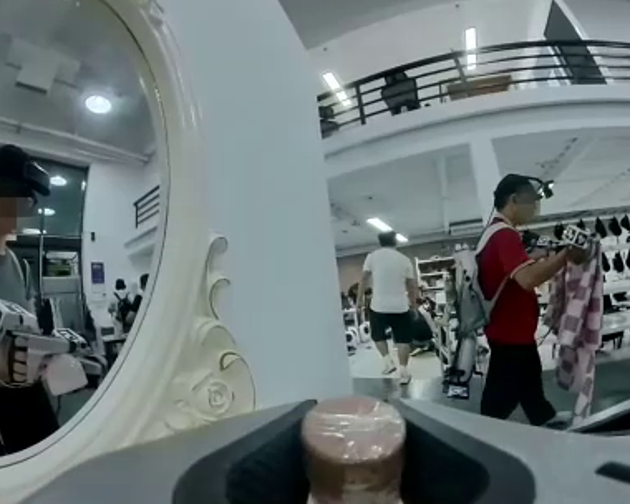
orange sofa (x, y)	Not in this picture
